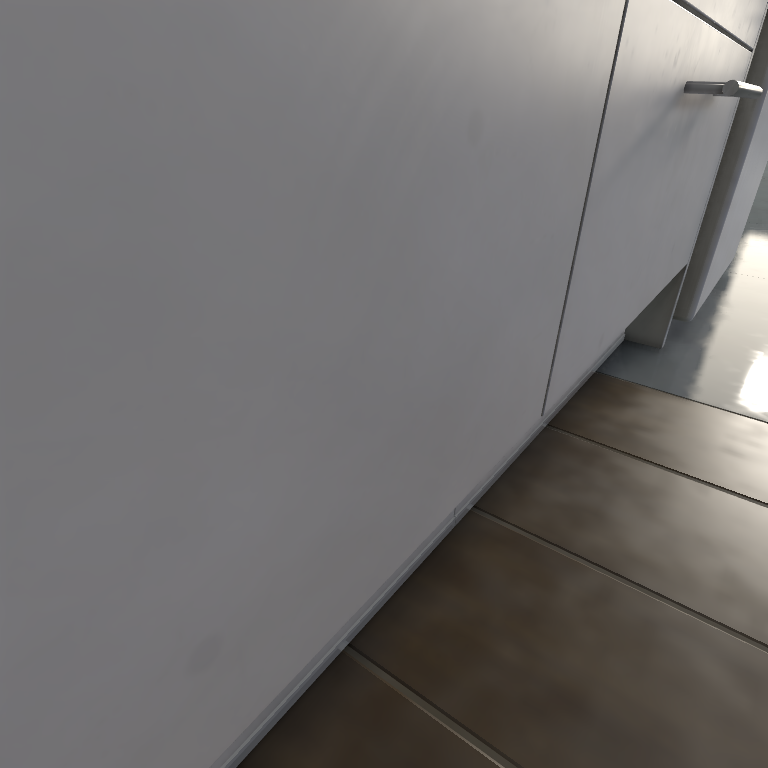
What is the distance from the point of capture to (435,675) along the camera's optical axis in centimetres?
40.1

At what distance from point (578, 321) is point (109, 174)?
388mm

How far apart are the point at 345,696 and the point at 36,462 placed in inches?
13.48

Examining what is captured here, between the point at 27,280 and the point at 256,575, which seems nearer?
the point at 27,280

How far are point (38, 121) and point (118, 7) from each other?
26mm

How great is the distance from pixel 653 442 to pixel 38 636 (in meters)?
0.70

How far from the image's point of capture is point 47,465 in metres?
0.12

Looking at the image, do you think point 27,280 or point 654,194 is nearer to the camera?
point 27,280

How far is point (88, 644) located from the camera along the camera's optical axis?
0.458ft

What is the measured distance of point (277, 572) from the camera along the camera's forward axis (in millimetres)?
199

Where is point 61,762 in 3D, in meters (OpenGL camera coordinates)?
(-0.086, -0.101, -0.145)

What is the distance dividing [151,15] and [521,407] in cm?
32.2

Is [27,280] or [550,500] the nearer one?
[27,280]

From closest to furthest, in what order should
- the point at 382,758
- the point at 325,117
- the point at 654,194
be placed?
the point at 325,117 < the point at 382,758 < the point at 654,194

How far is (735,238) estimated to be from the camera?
45.56 inches

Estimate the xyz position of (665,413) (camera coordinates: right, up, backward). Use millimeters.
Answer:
(388, -41, -748)

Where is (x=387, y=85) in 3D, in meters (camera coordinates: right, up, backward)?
(0.001, 0.091, -0.166)

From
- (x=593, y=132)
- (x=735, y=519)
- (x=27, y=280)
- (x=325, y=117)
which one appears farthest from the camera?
(x=735, y=519)

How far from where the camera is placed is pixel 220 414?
0.15 m

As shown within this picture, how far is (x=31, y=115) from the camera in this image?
94 mm

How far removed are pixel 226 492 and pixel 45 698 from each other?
0.213 ft

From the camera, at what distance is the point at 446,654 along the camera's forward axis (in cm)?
41.6

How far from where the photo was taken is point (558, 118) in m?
0.28
